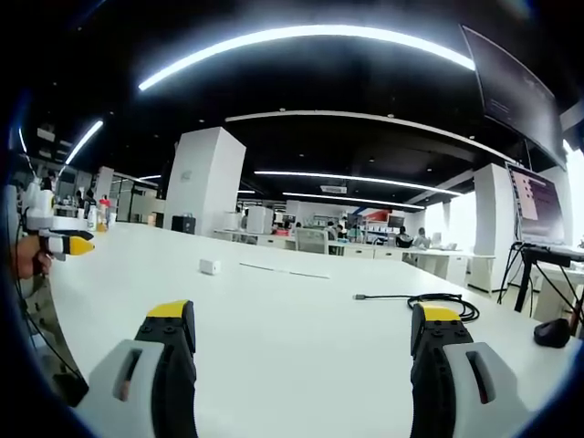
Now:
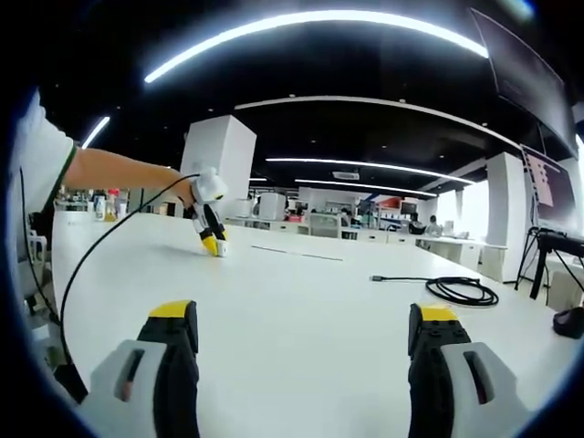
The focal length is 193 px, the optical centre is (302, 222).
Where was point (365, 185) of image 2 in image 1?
[352, 199]
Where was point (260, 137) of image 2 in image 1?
[249, 149]
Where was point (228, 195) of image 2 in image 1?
[216, 208]
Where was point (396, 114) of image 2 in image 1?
[385, 129]
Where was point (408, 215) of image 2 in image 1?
[395, 228]
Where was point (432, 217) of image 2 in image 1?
[421, 229]
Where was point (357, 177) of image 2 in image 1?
[344, 191]
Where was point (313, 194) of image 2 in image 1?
[300, 207]
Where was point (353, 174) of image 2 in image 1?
[341, 188]
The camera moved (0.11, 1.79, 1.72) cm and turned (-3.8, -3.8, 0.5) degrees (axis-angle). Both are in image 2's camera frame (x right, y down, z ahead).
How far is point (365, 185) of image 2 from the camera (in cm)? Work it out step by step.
In image 1: (352, 199)
Lens distortion: small
With the camera's turn undone = (352, 199) rotated by (3.8, 3.8, -0.5) degrees = (366, 185)
Disparity in x = 366 - 365 = 1 px, too small to triangulate
Depth by eye ≈ 546.3 cm
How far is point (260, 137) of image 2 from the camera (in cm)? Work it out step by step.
In image 1: (249, 149)
Lens distortion: too large to triangulate
Depth by eye ≈ 419.4 cm
